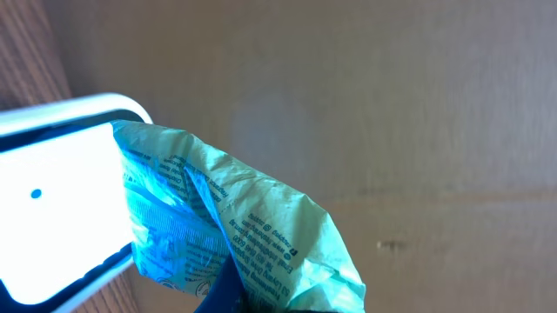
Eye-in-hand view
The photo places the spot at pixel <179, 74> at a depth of 211mm.
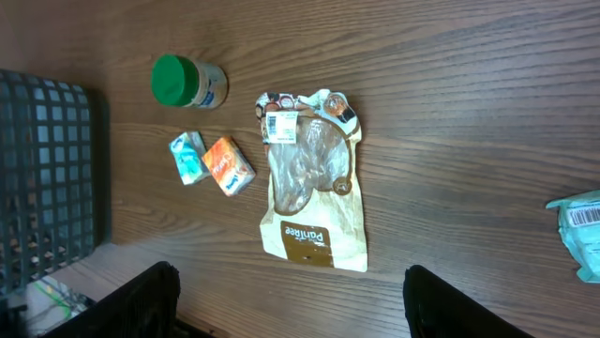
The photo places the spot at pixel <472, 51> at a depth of 301mm.
